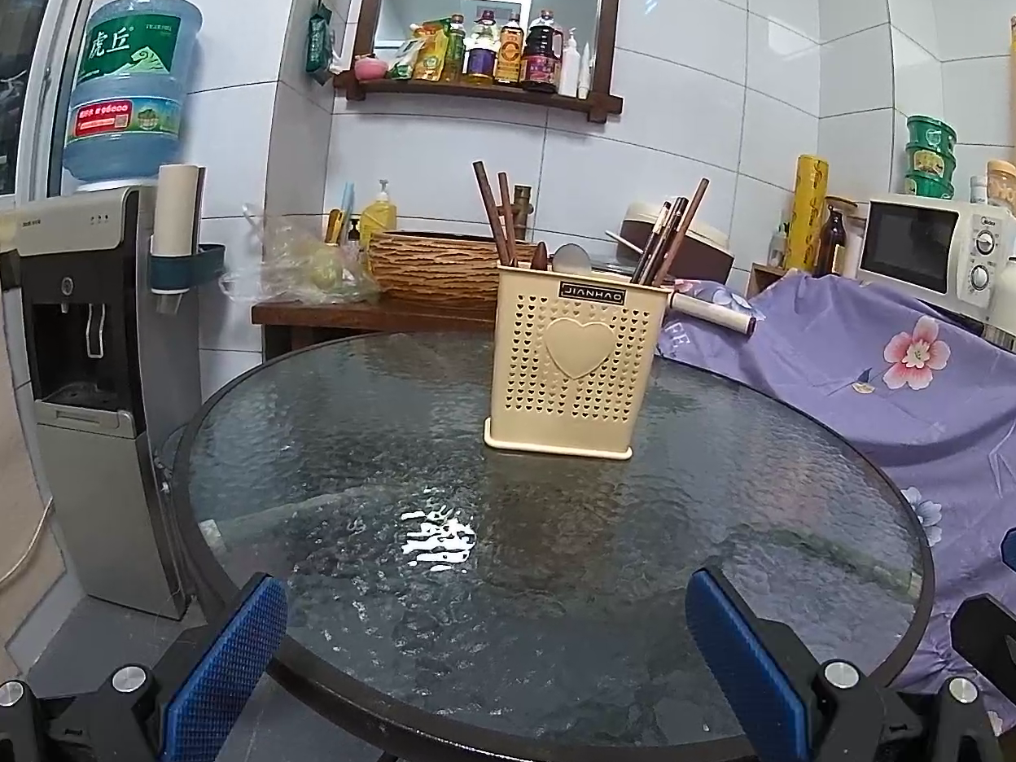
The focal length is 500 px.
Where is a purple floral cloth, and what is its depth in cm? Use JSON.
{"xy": [825, 343], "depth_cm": 89.7}
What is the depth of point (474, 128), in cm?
117.6
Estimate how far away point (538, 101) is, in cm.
110.5
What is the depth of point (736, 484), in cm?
41.5
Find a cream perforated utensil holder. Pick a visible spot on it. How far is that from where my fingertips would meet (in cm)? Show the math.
Where the fingertips would meet: at (486, 559), depth ~ 13.1 cm
Cream perforated utensil holder: at (571, 339), depth ~ 39.1 cm
Forward = object depth - fingertip depth = 39.1 - 13.1 = 26.0 cm
Right of the fingertips ~ 6.8 cm
Down from the fingertips ~ -10.7 cm
Distance = sqrt(forward**2 + right**2 + down**2) = sqrt(26.0**2 + 6.8**2 + (-10.7)**2) = 28.9 cm
